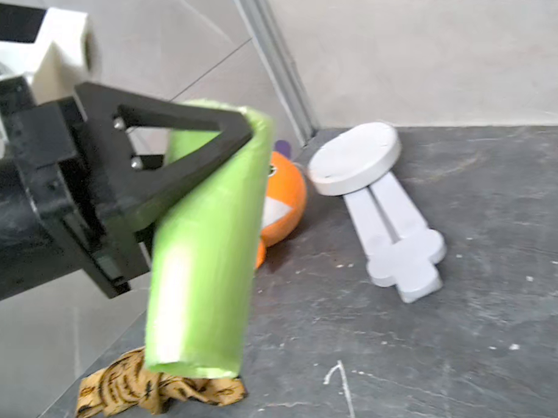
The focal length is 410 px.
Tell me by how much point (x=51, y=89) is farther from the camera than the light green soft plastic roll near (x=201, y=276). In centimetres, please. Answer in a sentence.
The front-to-back separation from the light green soft plastic roll near (x=201, y=276) back to point (x=51, y=89) is 5.8cm.
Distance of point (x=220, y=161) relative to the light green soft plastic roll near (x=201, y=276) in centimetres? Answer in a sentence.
distance from the light green soft plastic roll near (x=201, y=276) to point (x=220, y=161) is roughly 5.6cm
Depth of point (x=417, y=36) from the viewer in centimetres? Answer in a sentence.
From the look of it, point (x=417, y=36) is 57.7cm from the camera.
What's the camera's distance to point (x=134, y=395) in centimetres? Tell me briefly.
From the viewpoint of this photo, point (x=134, y=395) is 44.9cm away.
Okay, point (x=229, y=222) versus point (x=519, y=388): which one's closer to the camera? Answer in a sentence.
Looking at point (x=229, y=222) and point (x=519, y=388), the camera sits closer to point (x=229, y=222).
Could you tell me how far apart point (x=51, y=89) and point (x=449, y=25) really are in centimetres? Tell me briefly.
The distance of point (x=51, y=89) from point (x=449, y=25) is about 47.4cm.
